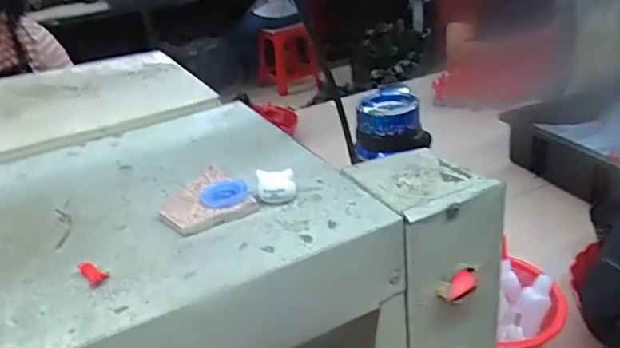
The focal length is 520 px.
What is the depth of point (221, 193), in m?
0.35
